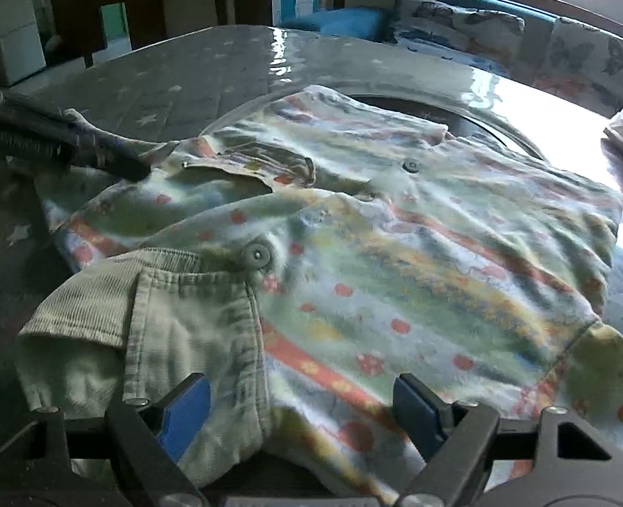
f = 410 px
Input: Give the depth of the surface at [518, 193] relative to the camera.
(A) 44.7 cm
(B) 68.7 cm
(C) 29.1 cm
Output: C
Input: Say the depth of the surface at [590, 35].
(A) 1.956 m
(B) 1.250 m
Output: B
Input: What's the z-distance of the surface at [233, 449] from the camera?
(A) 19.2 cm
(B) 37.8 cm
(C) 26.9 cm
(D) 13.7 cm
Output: D
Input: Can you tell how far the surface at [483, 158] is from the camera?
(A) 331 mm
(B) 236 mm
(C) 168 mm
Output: A
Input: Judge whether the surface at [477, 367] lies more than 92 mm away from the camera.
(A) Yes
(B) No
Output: A
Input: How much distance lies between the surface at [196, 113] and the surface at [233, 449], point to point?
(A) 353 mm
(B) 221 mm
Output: A
